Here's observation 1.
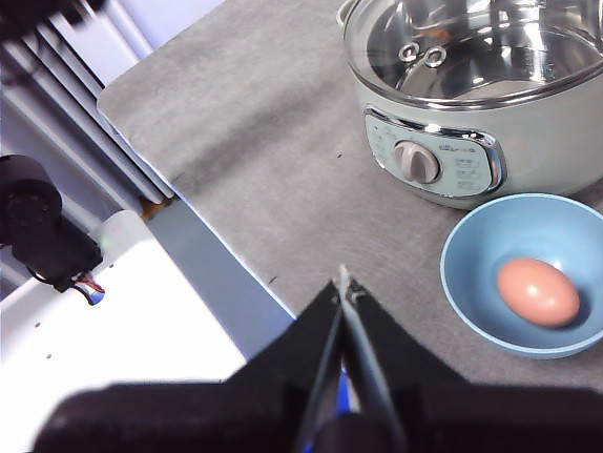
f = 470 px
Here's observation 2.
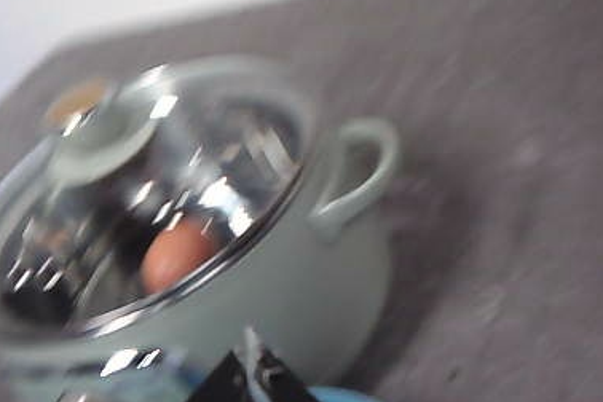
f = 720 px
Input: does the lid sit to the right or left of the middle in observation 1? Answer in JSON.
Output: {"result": "right"}
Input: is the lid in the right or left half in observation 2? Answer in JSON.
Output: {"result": "left"}
